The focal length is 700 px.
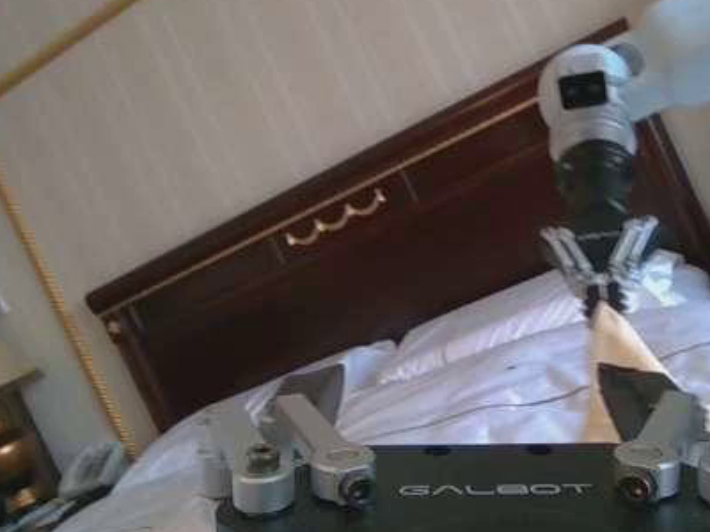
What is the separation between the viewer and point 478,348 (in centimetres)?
153.6

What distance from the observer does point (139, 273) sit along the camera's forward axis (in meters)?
2.432

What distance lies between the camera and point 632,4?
1.706 m

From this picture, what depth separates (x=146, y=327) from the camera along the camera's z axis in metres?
2.489

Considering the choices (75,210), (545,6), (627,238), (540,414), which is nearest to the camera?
(627,238)

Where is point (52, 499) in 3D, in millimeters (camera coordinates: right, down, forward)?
(-1035, 803, 2596)

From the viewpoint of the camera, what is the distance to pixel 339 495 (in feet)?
0.400

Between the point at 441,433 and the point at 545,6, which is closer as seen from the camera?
the point at 441,433

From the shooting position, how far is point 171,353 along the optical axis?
2475 millimetres

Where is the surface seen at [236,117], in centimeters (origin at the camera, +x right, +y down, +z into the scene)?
(-36.6, -46.8, 223.2)

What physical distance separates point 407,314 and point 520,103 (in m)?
0.704

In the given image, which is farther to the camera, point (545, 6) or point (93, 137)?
point (93, 137)

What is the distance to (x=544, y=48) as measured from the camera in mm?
1819

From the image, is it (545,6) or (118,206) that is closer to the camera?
(545,6)

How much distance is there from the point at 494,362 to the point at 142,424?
1.751 metres

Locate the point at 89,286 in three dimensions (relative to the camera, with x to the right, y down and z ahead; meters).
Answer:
(-0.929, 0.068, 2.602)

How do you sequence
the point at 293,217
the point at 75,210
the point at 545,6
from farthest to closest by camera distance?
1. the point at 75,210
2. the point at 293,217
3. the point at 545,6

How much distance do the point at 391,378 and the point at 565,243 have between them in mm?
1136

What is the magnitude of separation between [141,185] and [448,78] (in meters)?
1.119

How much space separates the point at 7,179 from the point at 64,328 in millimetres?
574

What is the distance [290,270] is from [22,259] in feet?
3.662

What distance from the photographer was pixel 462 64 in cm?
191.6

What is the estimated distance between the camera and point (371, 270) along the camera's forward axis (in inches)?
83.31
